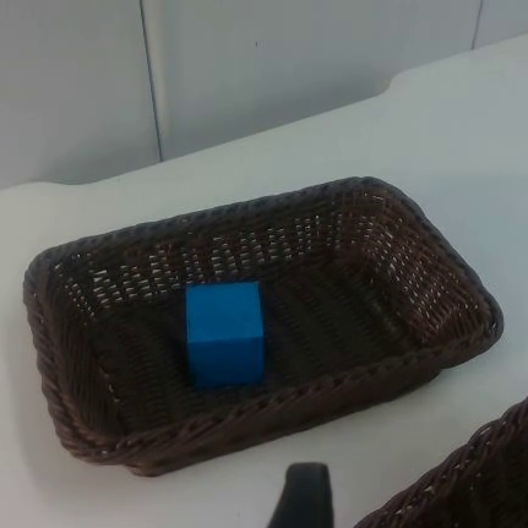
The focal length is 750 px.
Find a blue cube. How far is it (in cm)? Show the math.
Position in the image: (222, 311)
Edge pixels: (221, 284), (228, 385)
Size in pixels = sqrt((228 - 221)^2 + (385 - 284)^2) = 101 px
Real size ≈ 7.0 cm
Depth = focal length * real size / size in pixels = 750 * 7.0 / 101 = 52.0 cm
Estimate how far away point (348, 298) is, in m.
0.582
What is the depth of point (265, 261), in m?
0.591
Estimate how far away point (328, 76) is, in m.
0.814
